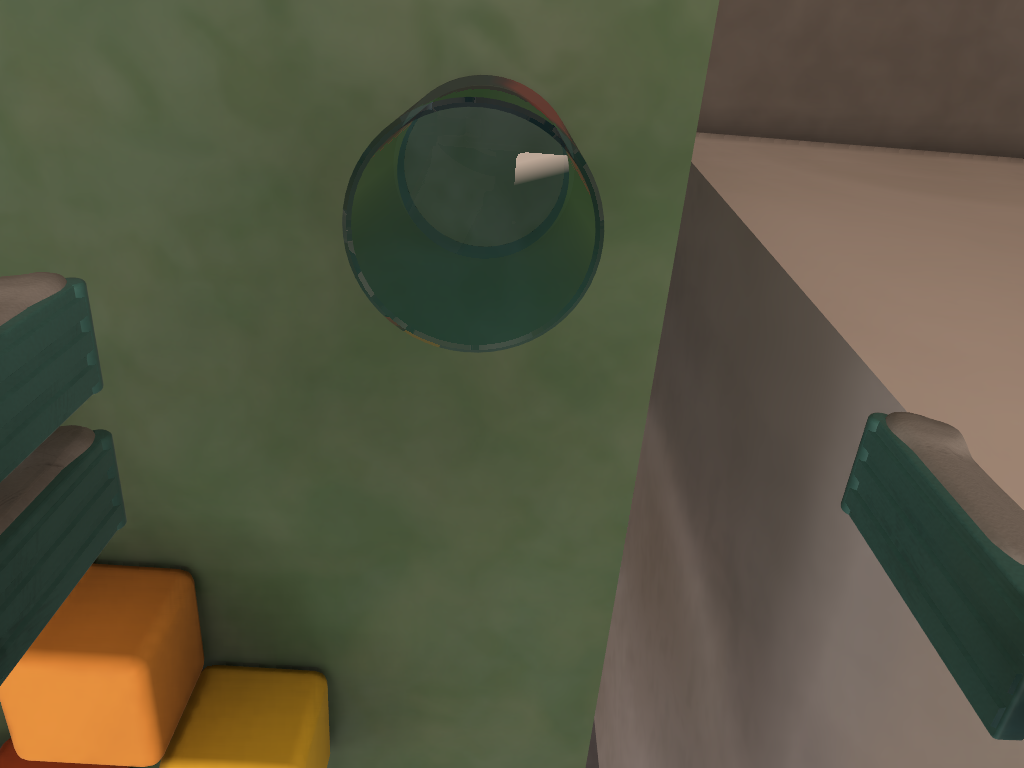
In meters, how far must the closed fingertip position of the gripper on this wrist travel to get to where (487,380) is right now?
0.146

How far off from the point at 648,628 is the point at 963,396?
576 mm

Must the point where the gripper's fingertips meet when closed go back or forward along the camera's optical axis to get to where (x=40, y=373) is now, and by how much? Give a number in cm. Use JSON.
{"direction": "back", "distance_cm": 2.3}

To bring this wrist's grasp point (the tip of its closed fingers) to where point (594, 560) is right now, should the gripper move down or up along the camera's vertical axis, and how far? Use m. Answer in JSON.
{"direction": "down", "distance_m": 0.060}

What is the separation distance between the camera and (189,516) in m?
0.306

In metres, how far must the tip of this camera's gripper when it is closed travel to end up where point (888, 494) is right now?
0.062

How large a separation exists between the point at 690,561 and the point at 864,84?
0.643 m

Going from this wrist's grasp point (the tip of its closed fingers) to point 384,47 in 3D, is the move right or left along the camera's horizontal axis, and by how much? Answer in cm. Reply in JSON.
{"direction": "left", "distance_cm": 3.2}

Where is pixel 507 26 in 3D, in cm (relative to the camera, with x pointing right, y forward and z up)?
(-0.1, 22.8, 10.0)

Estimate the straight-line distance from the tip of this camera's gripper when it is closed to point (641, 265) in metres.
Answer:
0.142

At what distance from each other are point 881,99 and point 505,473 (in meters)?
0.927

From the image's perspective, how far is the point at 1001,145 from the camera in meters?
1.030

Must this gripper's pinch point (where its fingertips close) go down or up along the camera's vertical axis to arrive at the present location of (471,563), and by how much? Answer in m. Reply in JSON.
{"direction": "down", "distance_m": 0.061}

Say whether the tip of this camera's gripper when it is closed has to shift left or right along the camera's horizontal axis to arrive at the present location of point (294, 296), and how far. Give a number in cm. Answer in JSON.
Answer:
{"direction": "left", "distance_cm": 6.7}

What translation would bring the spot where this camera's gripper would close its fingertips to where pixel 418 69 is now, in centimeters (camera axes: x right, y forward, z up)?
(-2.3, 10.0, 9.8)

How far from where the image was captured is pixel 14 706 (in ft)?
0.911

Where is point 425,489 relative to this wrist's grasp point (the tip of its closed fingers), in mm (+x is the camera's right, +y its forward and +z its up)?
(-28, 167, -31)

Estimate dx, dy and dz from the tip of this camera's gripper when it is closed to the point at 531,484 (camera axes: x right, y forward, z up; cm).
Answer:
(1.1, 16.6, -2.9)

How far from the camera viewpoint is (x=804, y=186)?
794mm

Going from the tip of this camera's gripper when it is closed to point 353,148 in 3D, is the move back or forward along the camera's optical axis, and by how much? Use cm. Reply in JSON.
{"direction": "forward", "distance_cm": 11.1}
